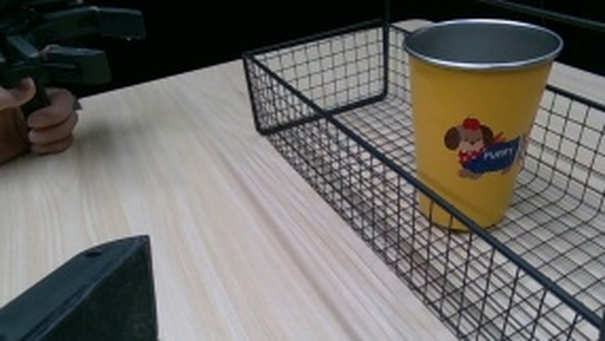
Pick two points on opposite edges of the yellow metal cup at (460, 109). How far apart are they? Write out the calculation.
True size ≈ 7.0 cm
Edges: (412, 93), (530, 133)
Size in the image = √((530 - 412)² + (133 - 93)²) = 125 px
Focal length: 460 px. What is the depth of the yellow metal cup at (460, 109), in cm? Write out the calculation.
Distance from the camera = focal length × true size / size in the image = 460 × 7.0 / 125 = 25.8 cm
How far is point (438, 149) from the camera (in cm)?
26.6
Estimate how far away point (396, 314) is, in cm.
25.4
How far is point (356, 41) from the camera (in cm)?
65.4
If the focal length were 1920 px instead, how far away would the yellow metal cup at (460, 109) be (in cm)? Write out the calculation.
Distance from the camera = focal length × true size / size in the image = 1920 × 7.0 / 125 = 107.5 cm
